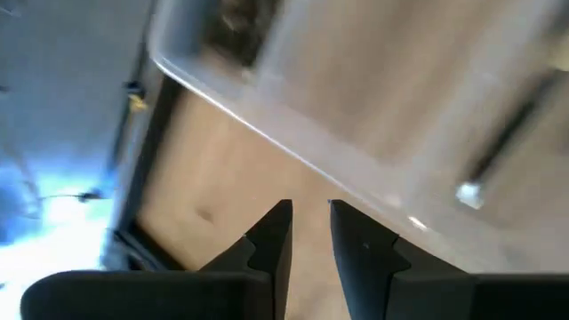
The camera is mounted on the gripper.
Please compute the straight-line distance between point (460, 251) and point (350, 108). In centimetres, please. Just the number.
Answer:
14.2
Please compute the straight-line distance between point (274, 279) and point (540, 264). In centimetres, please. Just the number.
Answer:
23.6
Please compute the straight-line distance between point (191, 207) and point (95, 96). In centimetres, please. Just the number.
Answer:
147.0
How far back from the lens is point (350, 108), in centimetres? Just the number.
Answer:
24.0
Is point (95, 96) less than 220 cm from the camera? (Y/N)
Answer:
Y
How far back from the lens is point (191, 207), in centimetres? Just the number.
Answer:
33.6
